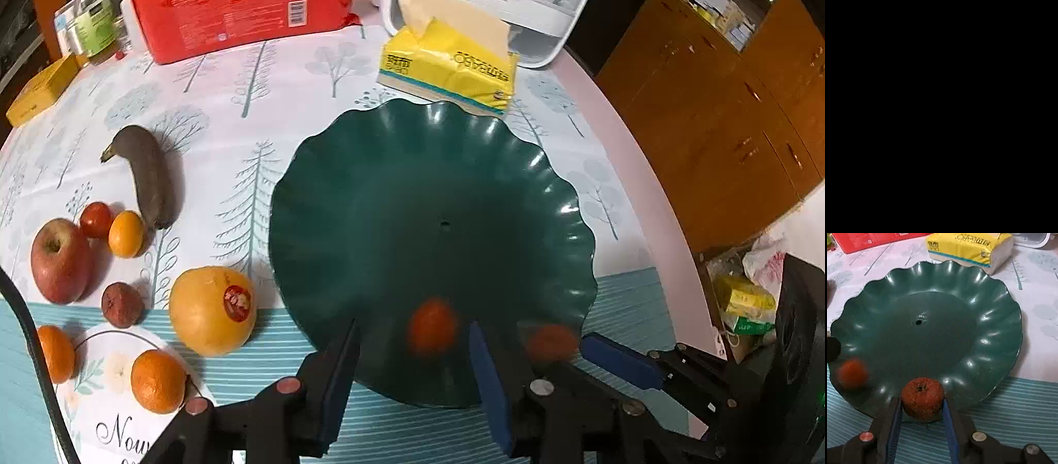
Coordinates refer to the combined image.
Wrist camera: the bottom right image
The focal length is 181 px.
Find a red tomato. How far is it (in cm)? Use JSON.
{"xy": [851, 374], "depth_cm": 16.6}
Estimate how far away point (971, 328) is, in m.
0.199
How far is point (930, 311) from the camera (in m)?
0.227
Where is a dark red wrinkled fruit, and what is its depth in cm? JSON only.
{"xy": [922, 399], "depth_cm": 10.9}
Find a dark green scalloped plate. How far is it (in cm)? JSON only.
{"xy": [950, 306], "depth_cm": 22.5}
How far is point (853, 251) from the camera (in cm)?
44.1
